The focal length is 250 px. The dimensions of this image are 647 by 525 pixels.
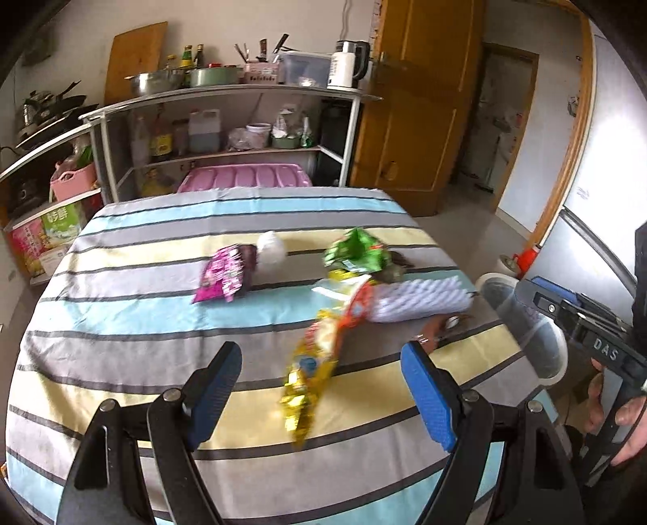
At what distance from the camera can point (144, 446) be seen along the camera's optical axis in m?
0.111

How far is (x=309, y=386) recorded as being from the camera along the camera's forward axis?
160 millimetres

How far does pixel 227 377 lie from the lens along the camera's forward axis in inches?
3.76

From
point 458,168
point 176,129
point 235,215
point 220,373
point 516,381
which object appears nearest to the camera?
point 220,373

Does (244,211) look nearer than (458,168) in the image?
Yes

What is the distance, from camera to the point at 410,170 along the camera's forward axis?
1.328 metres

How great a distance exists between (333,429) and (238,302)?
14.2 cm

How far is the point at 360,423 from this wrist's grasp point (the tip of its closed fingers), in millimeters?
81

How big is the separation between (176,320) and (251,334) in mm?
74

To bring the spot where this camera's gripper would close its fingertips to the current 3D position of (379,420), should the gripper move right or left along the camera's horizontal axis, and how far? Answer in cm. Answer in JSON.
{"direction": "right", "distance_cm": 4.4}

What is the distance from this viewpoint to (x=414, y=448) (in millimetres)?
141

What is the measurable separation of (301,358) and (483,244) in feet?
6.064

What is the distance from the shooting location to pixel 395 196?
4.651 ft

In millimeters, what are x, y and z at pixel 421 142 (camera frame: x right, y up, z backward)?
(591, 789, -1209)

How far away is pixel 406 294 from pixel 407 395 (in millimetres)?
90

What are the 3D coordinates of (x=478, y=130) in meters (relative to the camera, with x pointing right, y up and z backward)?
(2.073, 1.926, -2.340)

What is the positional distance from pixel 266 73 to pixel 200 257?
3.211 feet

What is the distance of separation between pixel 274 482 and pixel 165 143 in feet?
4.121

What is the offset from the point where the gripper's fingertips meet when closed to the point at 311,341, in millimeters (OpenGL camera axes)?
(-7, -15, -60)

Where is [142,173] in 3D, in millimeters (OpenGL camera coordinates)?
(-891, 524, -940)

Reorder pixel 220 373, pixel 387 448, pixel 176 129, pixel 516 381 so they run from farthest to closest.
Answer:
pixel 176 129 → pixel 516 381 → pixel 387 448 → pixel 220 373

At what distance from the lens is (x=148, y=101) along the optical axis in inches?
21.29

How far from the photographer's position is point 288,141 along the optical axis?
1.104 m

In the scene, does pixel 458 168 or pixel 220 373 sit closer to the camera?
pixel 220 373

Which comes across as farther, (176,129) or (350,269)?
(176,129)

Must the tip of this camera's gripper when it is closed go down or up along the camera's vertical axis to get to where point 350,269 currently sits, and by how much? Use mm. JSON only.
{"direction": "up", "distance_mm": 43}

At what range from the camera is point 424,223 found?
5.139 ft
